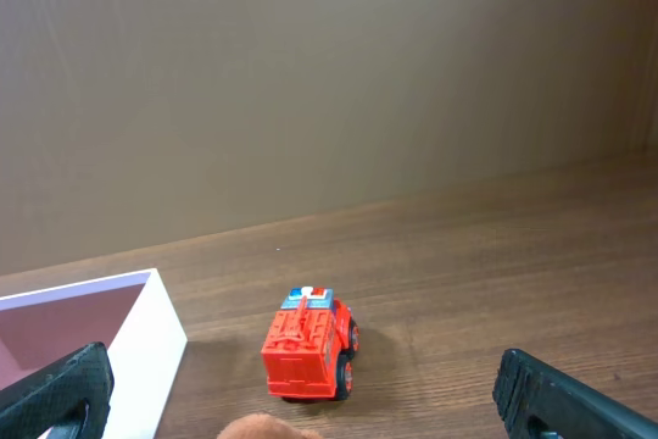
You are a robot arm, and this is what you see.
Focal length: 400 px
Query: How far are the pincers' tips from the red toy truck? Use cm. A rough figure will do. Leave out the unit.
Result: 19
